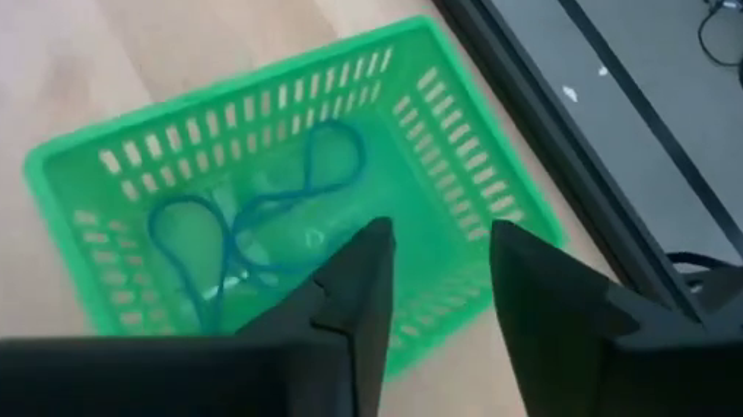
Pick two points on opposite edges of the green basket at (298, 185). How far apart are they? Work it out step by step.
Physical span ≈ 15.3 cm
Edge pixels: (86, 305), (517, 158)
Span in the image = √((517 − 86)² + (305 − 158)²) = 455 px
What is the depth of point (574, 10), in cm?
157.7
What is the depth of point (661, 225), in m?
1.382
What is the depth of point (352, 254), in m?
0.084
